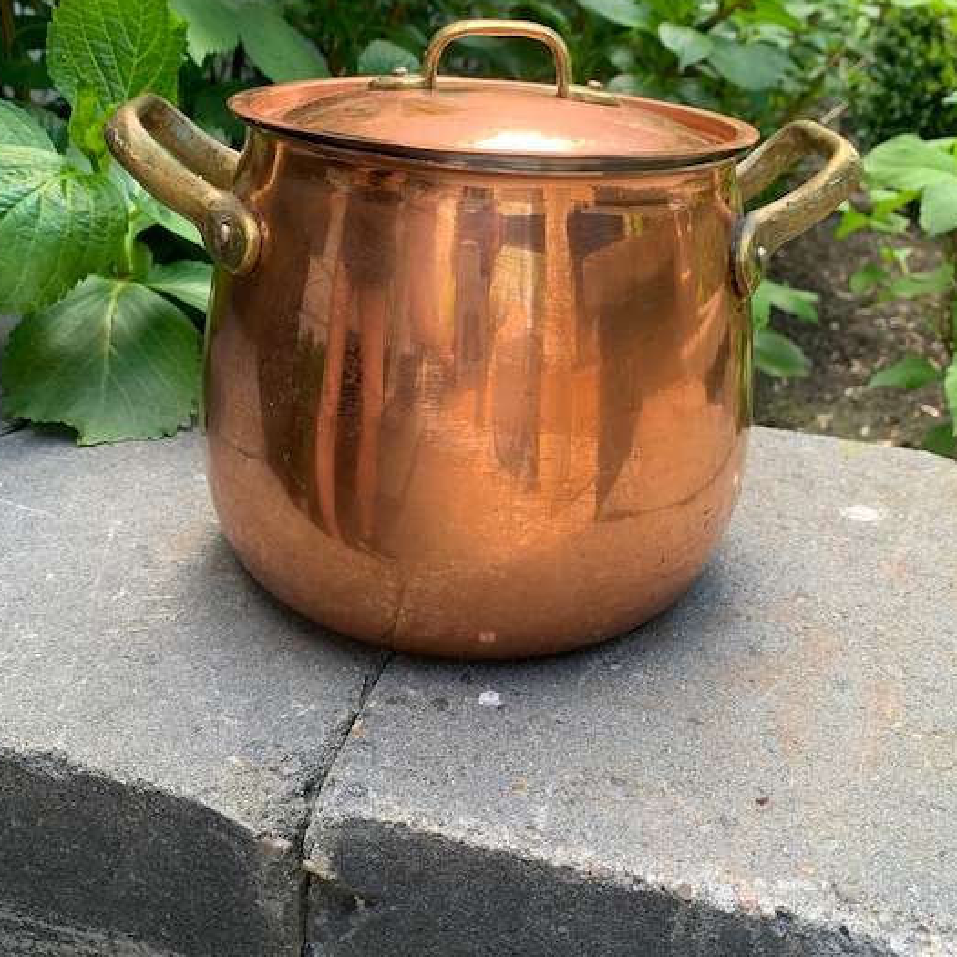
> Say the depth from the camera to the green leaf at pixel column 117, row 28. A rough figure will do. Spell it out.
Thirty-two inches
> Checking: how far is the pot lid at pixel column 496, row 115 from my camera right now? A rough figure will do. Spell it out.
Twenty-four inches
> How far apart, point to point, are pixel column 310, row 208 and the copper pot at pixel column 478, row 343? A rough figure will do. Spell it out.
Three inches
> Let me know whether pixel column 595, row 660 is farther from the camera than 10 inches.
Yes
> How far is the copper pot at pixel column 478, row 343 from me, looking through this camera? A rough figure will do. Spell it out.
Twenty-three inches
